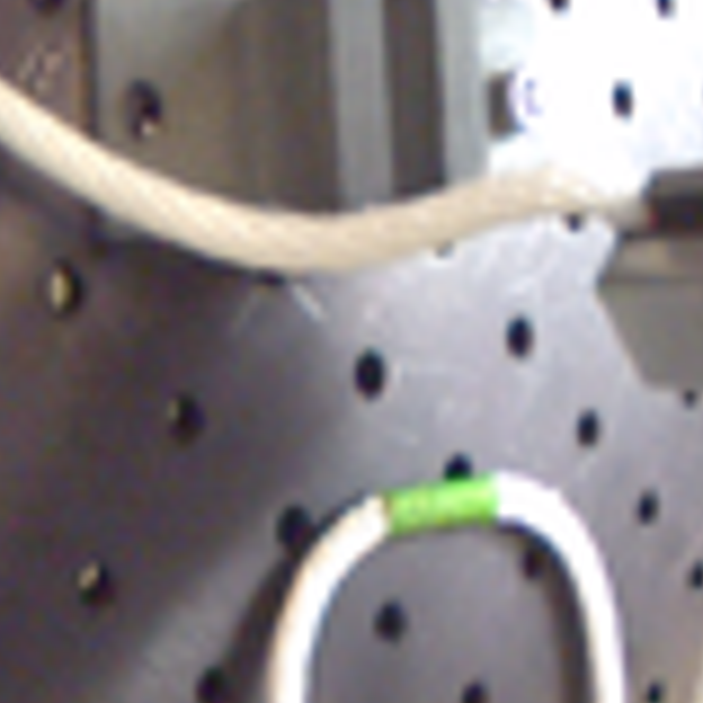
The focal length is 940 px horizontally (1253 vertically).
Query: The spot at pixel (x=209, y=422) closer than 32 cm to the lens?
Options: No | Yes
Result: Yes
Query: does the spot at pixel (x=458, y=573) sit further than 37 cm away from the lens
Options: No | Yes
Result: No
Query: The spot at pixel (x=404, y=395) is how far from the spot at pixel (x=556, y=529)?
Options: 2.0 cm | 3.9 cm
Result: 3.9 cm
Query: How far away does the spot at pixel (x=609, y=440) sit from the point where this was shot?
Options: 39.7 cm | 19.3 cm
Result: 19.3 cm
